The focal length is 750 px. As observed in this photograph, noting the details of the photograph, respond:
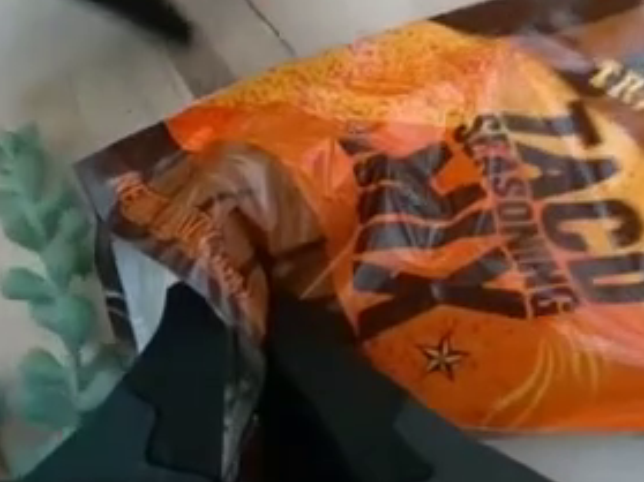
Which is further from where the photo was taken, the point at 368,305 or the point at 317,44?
the point at 317,44

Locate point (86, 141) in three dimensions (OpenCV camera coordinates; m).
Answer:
(-0.048, -0.020, 0.145)

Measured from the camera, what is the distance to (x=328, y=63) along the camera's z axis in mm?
128

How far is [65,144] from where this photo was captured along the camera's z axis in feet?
0.476

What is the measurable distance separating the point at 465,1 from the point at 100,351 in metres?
0.092

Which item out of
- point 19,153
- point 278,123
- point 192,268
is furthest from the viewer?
point 19,153

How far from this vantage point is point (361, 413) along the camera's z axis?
0.240 feet

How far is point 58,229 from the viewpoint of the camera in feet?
0.450

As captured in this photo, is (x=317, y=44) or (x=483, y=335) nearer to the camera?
(x=483, y=335)

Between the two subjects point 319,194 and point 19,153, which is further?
point 19,153

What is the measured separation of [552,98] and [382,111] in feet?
0.093

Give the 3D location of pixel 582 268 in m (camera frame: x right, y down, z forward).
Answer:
(0.038, 0.004, 0.121)

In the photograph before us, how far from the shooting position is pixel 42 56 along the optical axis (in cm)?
15.1

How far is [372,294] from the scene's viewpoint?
11.6 cm

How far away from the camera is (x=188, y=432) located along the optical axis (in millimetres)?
65

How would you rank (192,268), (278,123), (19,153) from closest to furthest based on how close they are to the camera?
(192,268) < (278,123) < (19,153)

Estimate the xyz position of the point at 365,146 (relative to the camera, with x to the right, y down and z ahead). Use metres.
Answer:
(0.006, -0.015, 0.121)

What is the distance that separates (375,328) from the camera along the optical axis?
115mm

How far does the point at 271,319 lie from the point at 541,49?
7.0 cm

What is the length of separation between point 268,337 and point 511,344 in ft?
0.138

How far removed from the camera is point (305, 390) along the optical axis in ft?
0.257

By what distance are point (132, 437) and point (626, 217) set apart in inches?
3.52
